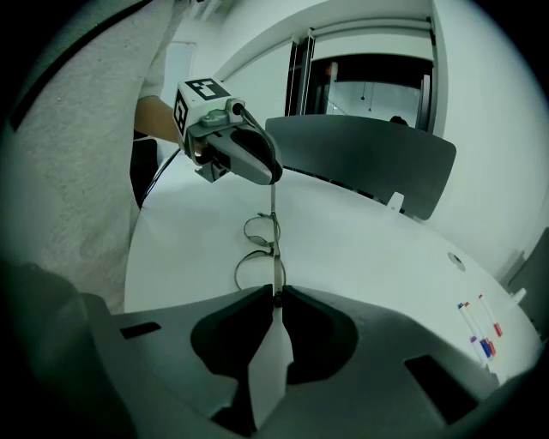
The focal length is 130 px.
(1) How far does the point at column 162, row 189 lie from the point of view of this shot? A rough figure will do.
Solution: About 32 cm
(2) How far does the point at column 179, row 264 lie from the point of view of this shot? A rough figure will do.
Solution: About 13 cm
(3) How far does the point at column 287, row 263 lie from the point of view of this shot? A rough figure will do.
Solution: About 16 cm
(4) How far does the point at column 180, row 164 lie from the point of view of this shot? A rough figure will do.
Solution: About 63 cm
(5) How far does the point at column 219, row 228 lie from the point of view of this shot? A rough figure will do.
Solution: About 20 cm
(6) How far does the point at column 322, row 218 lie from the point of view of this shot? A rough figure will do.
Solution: About 26 cm
